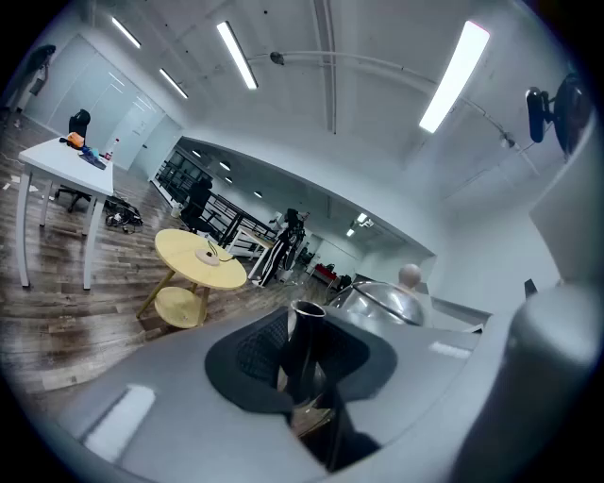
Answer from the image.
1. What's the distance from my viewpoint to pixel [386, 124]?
The camera is 1.84m from pixel [386, 124].
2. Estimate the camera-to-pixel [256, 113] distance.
Looks like 3.04m.
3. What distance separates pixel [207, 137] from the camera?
About 3.32m from the camera.
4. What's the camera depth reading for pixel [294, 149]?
2.65m, roughly.
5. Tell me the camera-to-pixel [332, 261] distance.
Pixel [332, 261] sits about 5.99m away.
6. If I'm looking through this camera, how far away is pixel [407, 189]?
Around 2.13m.
